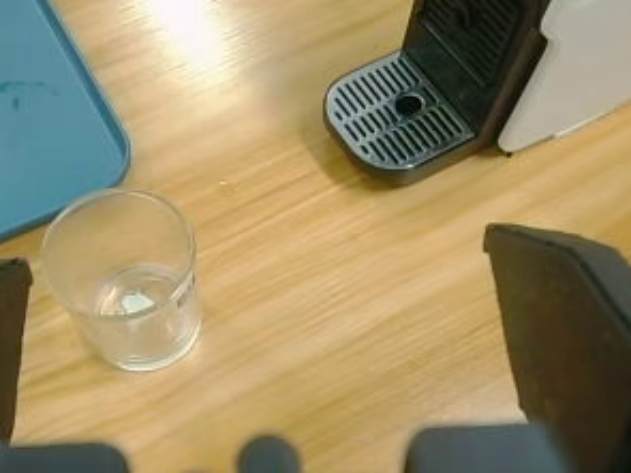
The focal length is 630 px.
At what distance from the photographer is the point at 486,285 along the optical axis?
395mm

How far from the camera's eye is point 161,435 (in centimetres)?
32.9

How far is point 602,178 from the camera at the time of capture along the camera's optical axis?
44.4 cm

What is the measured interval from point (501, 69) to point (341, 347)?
18.0 cm

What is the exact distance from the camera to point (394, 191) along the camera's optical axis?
425mm

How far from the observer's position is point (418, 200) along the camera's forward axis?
1.388 ft

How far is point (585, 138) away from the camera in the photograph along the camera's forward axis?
459 millimetres

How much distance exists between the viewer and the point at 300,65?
1.551 ft

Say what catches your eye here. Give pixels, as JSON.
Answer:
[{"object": "glass", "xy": [120, 279]}]

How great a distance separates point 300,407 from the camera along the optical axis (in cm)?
34.5

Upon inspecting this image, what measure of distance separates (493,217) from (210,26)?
246 mm

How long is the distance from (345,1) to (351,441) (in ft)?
1.095

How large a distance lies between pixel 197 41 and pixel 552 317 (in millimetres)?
423

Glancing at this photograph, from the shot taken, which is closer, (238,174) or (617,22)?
(617,22)

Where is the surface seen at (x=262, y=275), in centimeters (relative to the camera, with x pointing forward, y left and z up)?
(38.6, 3.3, -2.3)

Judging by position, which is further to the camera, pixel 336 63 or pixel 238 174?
pixel 336 63

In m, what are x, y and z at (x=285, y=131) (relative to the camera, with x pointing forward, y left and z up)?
(0.442, 0.021, 0.070)
